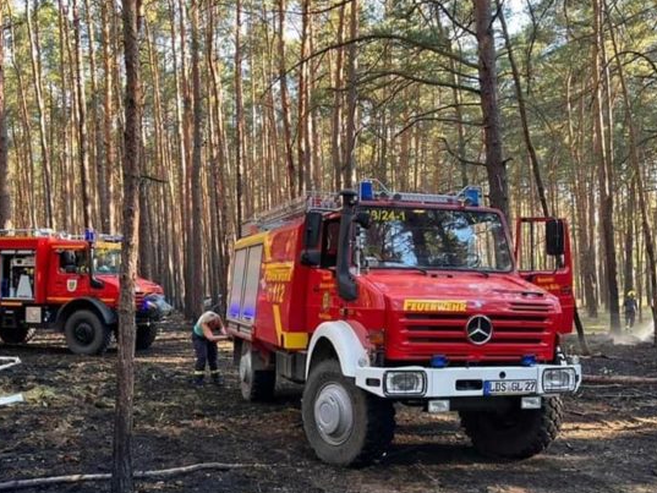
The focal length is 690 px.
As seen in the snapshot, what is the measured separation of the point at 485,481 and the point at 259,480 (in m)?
1.91

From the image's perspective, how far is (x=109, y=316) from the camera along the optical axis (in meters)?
14.6

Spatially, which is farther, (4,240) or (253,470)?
(4,240)

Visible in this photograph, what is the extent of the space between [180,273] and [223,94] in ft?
31.3

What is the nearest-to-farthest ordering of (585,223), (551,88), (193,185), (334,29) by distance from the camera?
(193,185) < (334,29) < (551,88) < (585,223)

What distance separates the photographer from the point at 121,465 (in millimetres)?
4812

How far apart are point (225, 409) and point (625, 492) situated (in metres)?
5.10

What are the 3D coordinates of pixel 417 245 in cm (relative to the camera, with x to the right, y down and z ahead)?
(88, -1, 687)

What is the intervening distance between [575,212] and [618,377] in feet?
101

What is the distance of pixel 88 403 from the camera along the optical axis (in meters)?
8.87

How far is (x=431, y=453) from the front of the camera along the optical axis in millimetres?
6803

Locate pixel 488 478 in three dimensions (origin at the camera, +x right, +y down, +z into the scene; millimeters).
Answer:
(1374, 1997, 5921)

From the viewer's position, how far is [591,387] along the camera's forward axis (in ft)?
35.6

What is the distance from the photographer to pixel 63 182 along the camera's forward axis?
31.5 m

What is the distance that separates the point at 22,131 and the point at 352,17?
72.2 feet

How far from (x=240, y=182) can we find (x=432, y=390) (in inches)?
645

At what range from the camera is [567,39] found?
24887 mm

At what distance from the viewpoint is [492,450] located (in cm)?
674

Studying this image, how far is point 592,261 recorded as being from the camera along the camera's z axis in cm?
3508

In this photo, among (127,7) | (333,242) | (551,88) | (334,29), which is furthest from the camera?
(551,88)

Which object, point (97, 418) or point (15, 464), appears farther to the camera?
point (97, 418)

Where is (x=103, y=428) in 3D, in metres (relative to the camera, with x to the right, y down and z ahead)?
(-2.45, 1.98, 7.29)

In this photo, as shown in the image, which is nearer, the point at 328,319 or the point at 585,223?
the point at 328,319
